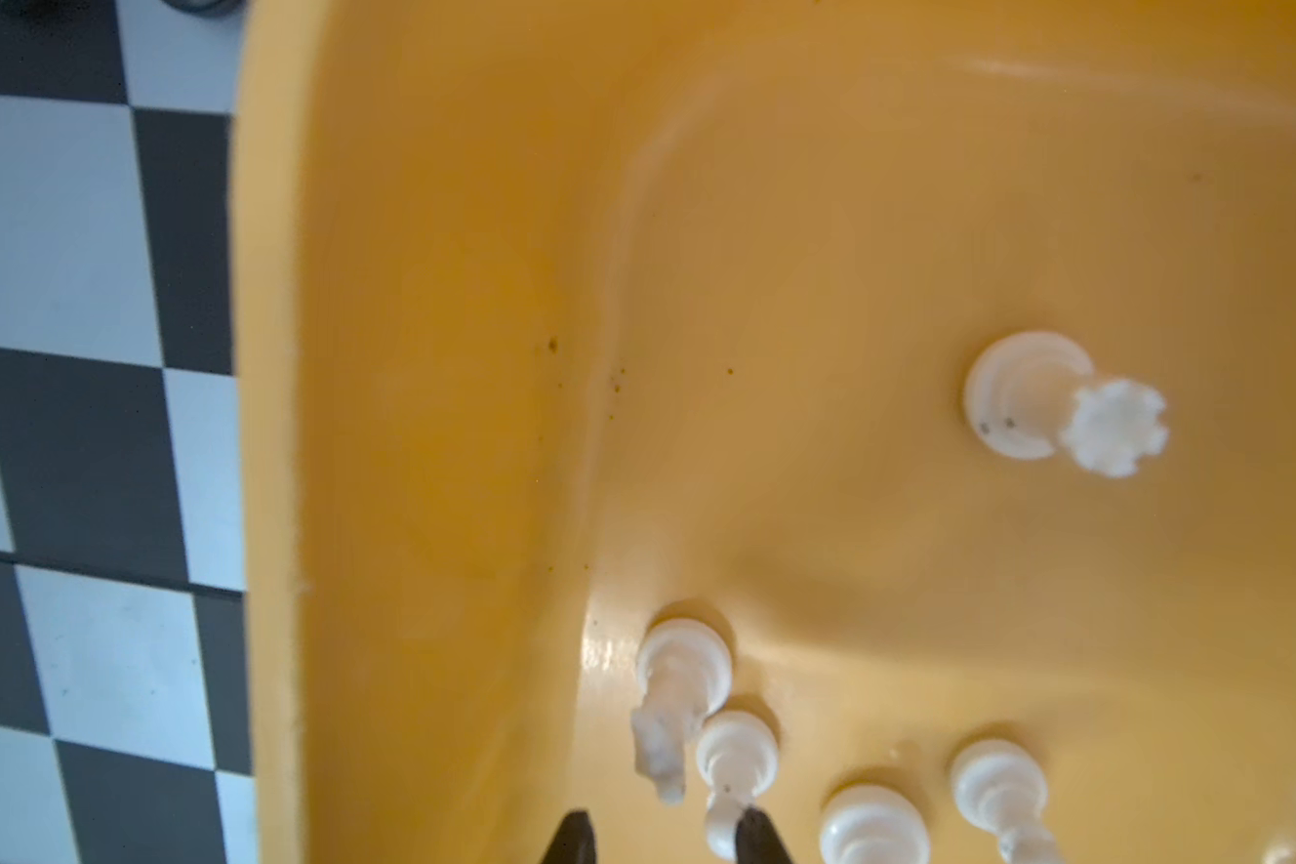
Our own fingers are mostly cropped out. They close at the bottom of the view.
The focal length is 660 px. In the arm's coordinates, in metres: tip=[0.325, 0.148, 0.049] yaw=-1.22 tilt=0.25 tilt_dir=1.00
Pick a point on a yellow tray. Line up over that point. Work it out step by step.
Yellow tray: at (406, 326)
Spot straight below the gripper: (661, 803)
Error right in the image ≈ -0.021 m
Error up in the image ≈ 0.070 m
Image right, in the arm's axes = (cos(yaw), sin(yaw)) = (cos(-1.22), sin(-1.22)) = (0.344, -0.939)
Image up, in the arm's axes = (-sin(yaw), cos(yaw)) = (0.939, 0.344)
Move = error right × image right + error up × image up = -0.021 × (0.344, -0.939) + 0.070 × (0.939, 0.344) = (0.059, 0.044) m
Target = tip + move = (0.325, 0.148) + (0.059, 0.044) = (0.384, 0.192) m
Distance to move = √(0.059² + 0.044²) = 0.074 m
Lined up before the move (within 0.02 m)? 0.074 ≥ 0.02, so no
